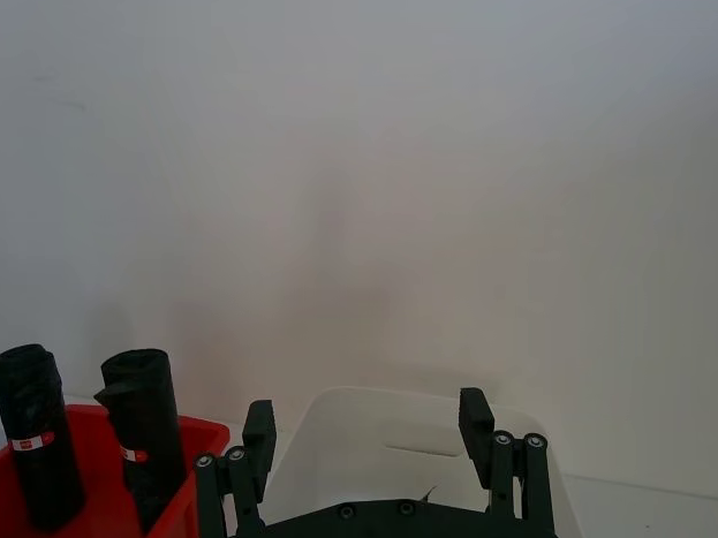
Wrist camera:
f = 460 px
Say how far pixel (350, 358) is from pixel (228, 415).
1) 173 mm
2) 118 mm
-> 1) 173 mm
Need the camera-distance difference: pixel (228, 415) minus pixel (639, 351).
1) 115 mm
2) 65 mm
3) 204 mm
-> 1) 115 mm
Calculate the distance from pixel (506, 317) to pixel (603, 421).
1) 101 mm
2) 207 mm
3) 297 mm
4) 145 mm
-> 4) 145 mm
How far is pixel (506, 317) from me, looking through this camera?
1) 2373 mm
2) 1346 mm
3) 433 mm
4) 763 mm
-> 3) 433 mm
